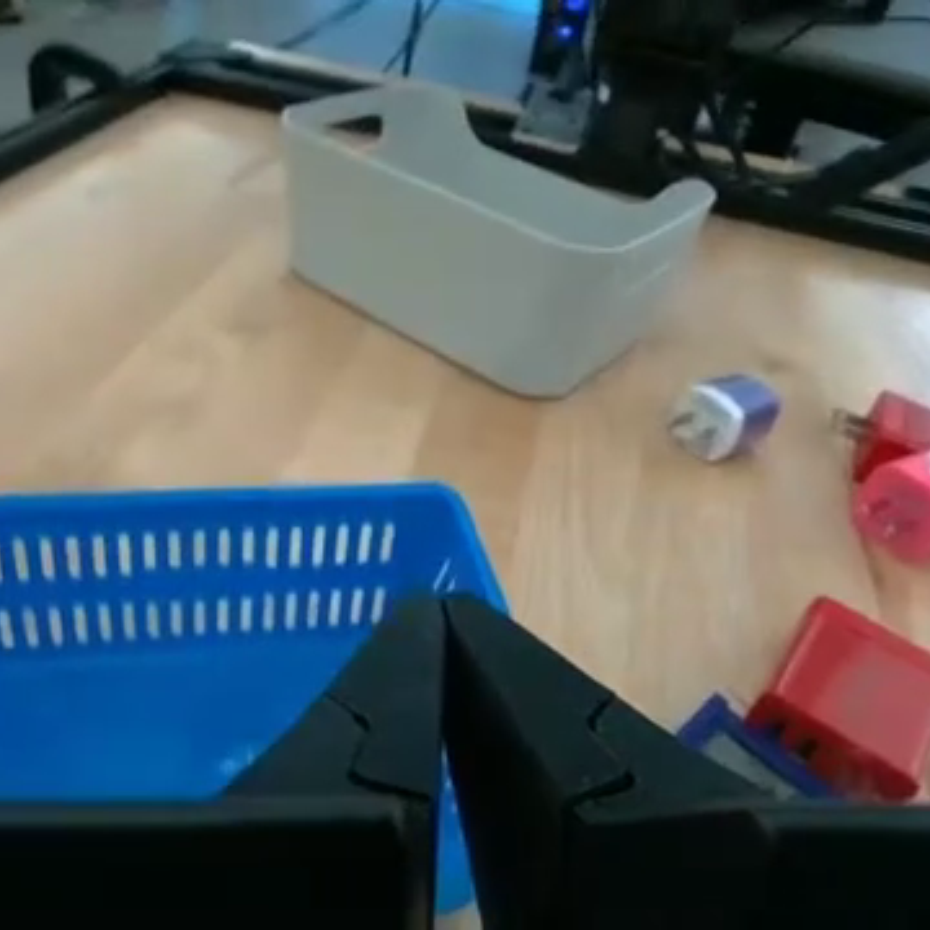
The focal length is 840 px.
- To point my fingers straight at the blue basket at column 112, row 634, up or down in my image?
Options: up | down
- down
- What translation, sideways and vertical only, points the jaws at the red block at column 853, row 701?
Options: left: 13.8 centimeters, then up: 9.4 centimeters | left: 13.8 centimeters, then down: 9.4 centimeters | right: 13.8 centimeters, then down: 9.4 centimeters | right: 13.8 centimeters, then up: 9.4 centimeters
- right: 13.8 centimeters, then down: 9.4 centimeters
- sideways move needed to align with the blue basket?
Options: right: 8.6 centimeters | left: 8.6 centimeters
- left: 8.6 centimeters
- Is the red block at column 853, row 701 beyond where the jaws end up after a 5.6 centimeters advance along their pointing direction?
Options: No | Yes
- Yes
- How far to go forward till I'm level with the blue basket?
Options: 24.1 centimeters | 12.7 centimeters
- 12.7 centimeters
